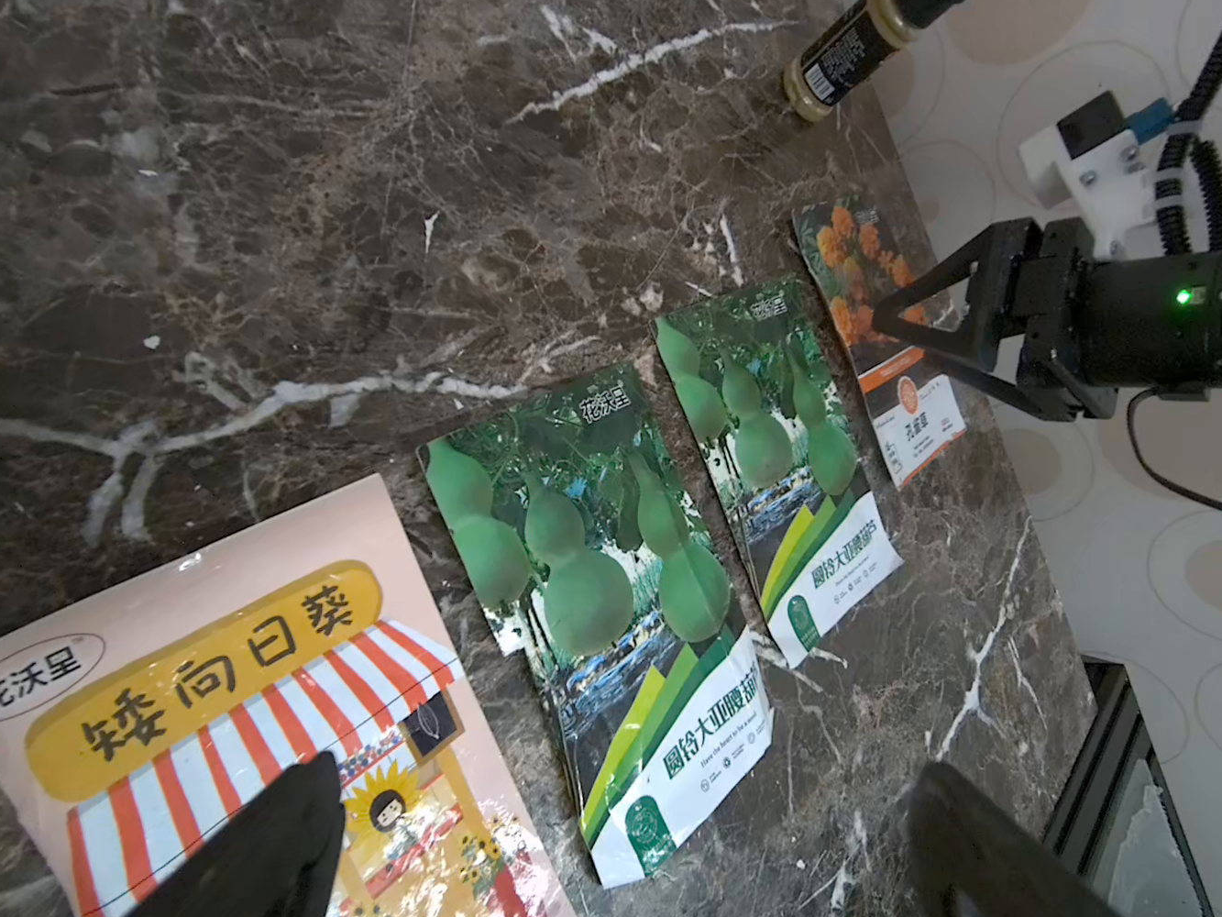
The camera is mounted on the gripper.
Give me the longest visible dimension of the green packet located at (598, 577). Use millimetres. 174 mm
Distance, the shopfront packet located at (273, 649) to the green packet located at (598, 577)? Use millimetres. 115 mm
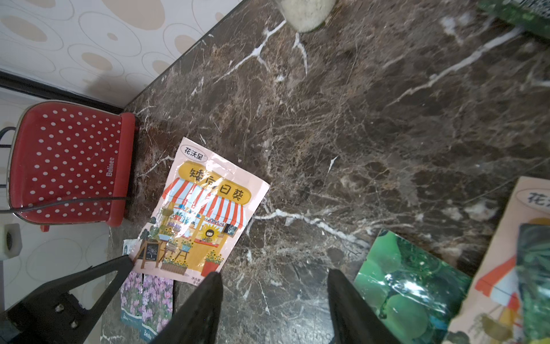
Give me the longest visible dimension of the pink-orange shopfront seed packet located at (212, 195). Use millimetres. 167 mm
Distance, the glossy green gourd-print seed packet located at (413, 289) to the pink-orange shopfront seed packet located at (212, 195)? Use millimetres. 204 mm
